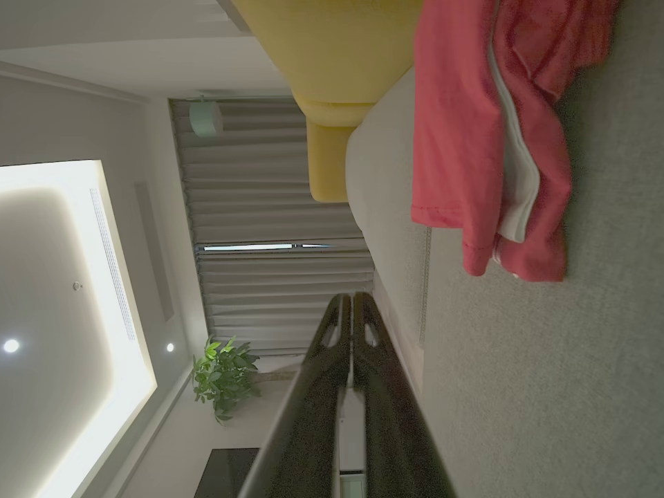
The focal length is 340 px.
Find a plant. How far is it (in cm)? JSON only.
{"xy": [223, 369], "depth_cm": 335.2}
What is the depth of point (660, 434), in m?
0.12
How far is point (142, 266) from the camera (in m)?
3.33
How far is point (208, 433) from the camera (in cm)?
316.0
